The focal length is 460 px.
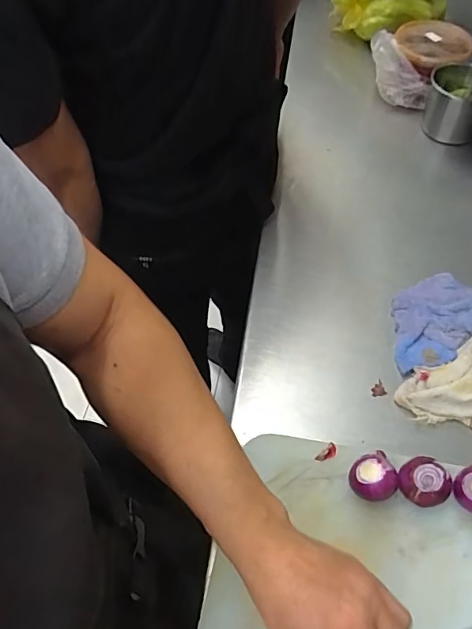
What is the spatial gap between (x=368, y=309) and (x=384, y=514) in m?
0.297

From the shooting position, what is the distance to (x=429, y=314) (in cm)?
63.4

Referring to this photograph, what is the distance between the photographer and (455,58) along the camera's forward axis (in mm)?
897

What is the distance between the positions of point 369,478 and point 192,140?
467 mm

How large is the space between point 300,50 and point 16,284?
1082 mm

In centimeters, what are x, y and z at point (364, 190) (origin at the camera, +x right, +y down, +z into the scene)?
(22.3, -20.8, 79.7)

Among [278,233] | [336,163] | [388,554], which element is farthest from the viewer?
[336,163]

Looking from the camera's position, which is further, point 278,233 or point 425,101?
point 425,101

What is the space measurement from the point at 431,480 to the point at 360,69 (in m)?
0.905

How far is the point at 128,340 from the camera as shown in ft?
1.156

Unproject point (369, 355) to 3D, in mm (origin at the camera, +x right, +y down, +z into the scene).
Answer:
(185, 57, 613)

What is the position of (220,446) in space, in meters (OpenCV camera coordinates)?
(-0.011, 0.103, 0.347)

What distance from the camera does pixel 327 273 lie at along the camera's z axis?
708 mm

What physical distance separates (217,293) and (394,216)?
46.1cm

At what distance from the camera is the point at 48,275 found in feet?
0.973

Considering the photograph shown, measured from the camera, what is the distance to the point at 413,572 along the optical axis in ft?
1.396

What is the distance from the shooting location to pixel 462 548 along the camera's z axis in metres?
0.433

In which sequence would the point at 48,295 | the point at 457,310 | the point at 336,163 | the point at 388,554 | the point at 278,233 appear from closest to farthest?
the point at 48,295 < the point at 388,554 < the point at 457,310 < the point at 278,233 < the point at 336,163

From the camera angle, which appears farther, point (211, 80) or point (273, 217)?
point (273, 217)

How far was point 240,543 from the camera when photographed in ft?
1.029

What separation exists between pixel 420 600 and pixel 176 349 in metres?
0.339

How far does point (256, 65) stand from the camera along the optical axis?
0.552 metres

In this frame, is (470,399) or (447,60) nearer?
(470,399)
